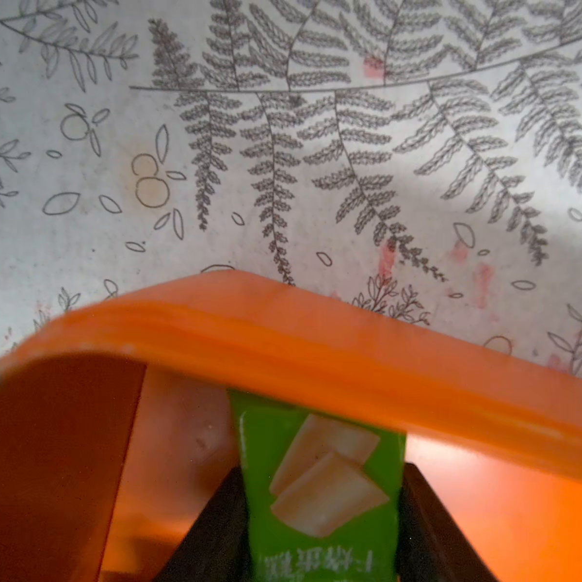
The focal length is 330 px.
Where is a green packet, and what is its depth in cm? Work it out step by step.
Position in the image: (319, 463)
Edges: (245, 486), (400, 486)
Apparent size = 400 - 245 = 155 px
Actual size ≈ 3.8 cm
Distance from the camera = focal length × actual size / apparent size = 330 × 3.8 / 155 = 8.1 cm
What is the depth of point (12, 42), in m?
0.082
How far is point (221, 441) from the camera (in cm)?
9.5
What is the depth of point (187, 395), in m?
0.093
